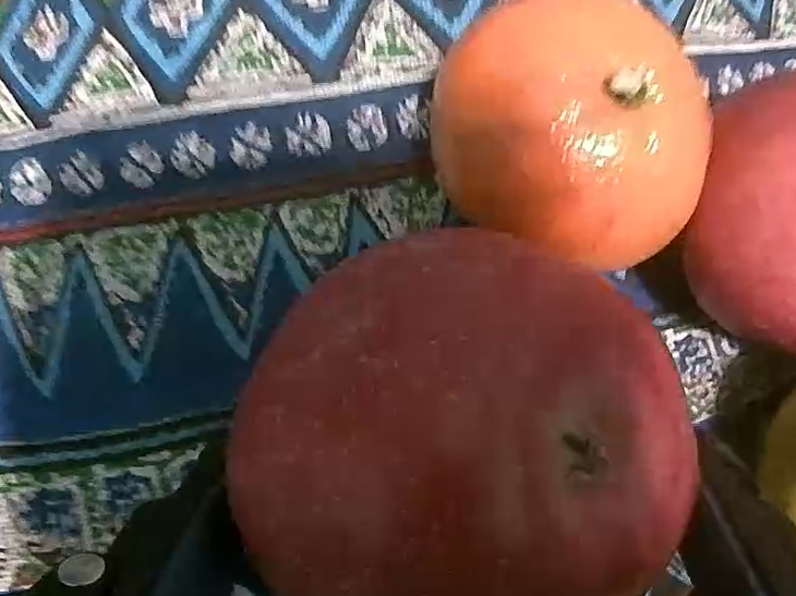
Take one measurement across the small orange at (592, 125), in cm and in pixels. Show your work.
Real span: about 5.9 cm
Edges: (439, 69), (706, 168)
Apparent span = sqrt((706 - 439)^2 + (168 - 69)^2) = 285 px
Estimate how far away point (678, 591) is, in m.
0.15
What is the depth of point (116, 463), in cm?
12.7
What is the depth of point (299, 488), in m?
0.07
